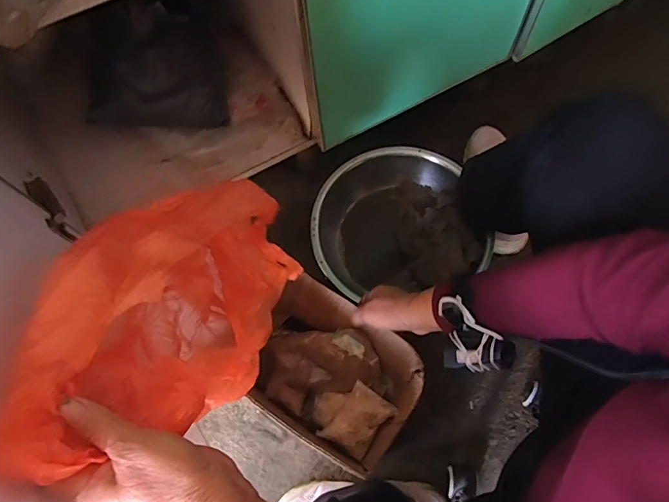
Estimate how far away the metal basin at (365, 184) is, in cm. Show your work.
Opposite edges: (438, 153), (331, 283)
True size ≈ 29.7 cm
Size in pixels = sqrt((438 - 331)^2 + (283 - 153)^2) = 168 px
Focal length ≈ 450 px
Depth = focal length * true size / size in pixels = 450 * 29.7 / 168 = 79.6 cm
